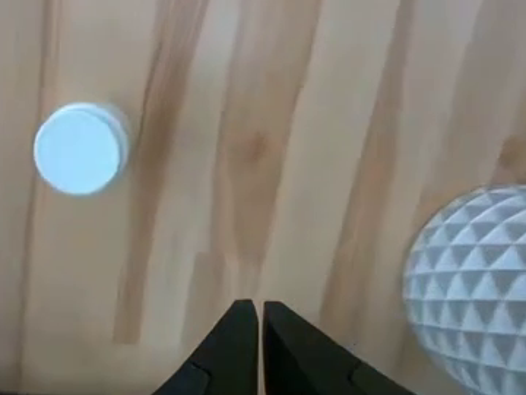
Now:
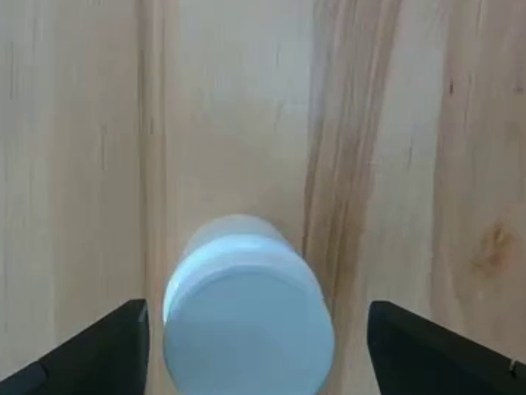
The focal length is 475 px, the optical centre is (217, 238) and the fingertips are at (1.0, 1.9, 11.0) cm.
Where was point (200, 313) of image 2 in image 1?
[52, 137]
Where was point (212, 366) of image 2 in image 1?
[55, 162]
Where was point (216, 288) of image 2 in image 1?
[62, 126]
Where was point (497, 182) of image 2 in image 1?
[261, 108]
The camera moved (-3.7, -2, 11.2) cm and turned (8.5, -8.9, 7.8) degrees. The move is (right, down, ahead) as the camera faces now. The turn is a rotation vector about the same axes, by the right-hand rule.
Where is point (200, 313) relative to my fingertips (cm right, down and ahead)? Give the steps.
Same point in image 1: (52, 137)
Lens distortion: small
With the camera's turn undone = (52, 137) rotated by (-8.5, 8.9, -7.8) degrees = (126, 228)
Disparity in y = 228 - 313 = -85 px
Pixels from centre = 228 - 238 = -10 px
Depth = (focal length * move down - pixels from centre * move ahead) / disparity = (475 * (-2) - (-10) * 11.2) / (-85) = (-950 - (-112)) / (-85) = -838 / (-85) = 9.9 cm
Right of the camera = (x - centre x) * depth / focal length = (200 - 217) * 9.9 / 475 = -0.4 cm
Down from the camera = (y - centre y) * depth / focal length = (313 - 238) * 9.9 / 475 = 1.6 cm
Offset = (right, down, depth) - fingertips = (-0.4, 1.6, 9.9) - (1.0, 1.9, 11.0) = (-1.4, -0.3, -1.1) cm
Between the fingers? yes
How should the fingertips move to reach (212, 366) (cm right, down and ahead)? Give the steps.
Same point in image 1: (55, 162)
Lens distortion: small
With the camera's turn undone = (55, 162) rotated by (-8.5, 8.9, -7.8) degrees = (131, 251)
Disparity in y = 251 - 366 = -115 px
Pixels from centre = 251 - 238 = 13 px
Depth = (focal length * move down - pixels from centre * move ahead) / disparity = (475 * (-2) - 13 * 11.2) / (-115) = (-950 - 145.6) / (-115) = -1095.6 / (-115) = 9.5 cm
Right of the camera = (x - centre x) * depth / focal length = (212 - 217) * 9.5 / 475 = -0.1 cm
Down from the camera = (y - centre y) * depth / focal length = (366 - 238) * 9.5 / 475 = 2.6 cm
Offset = (right, down, depth) - fingertips = (-0.1, 2.6, 9.5) - (1.0, 1.9, 11.0) = (-1.1, 0.7, -1.5) cm
Between the fingers? yes
